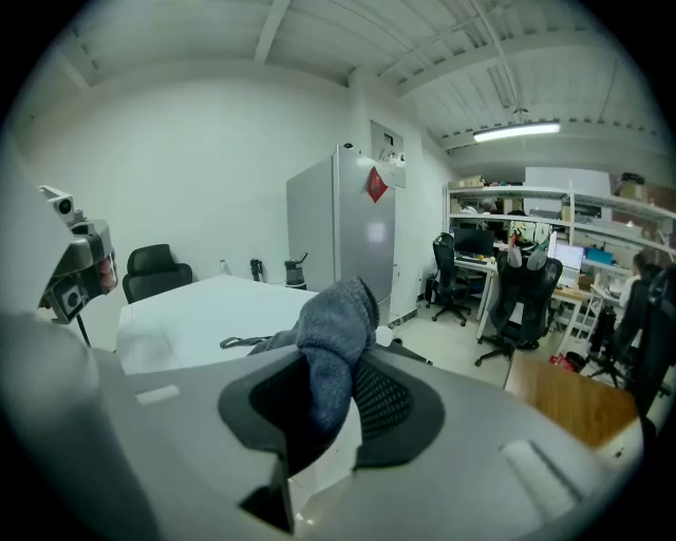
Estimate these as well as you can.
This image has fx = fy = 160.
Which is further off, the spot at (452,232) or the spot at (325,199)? spot at (452,232)
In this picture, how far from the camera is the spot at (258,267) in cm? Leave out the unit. 106.5
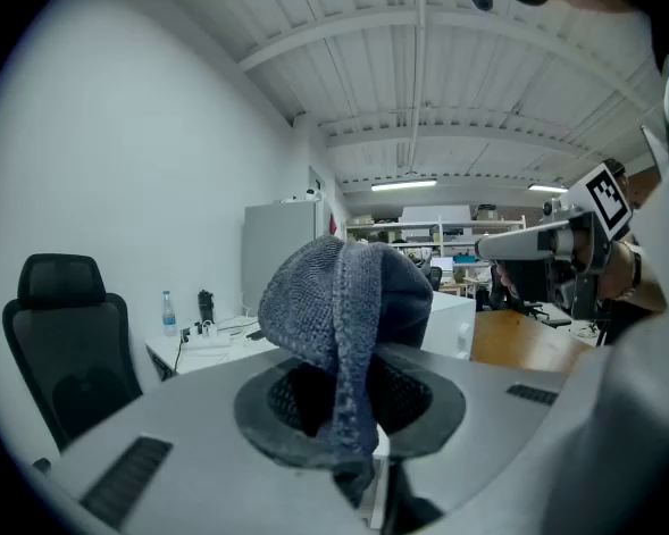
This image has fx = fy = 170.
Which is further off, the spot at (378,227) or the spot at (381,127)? spot at (378,227)
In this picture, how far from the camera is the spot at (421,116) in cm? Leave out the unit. 153.9
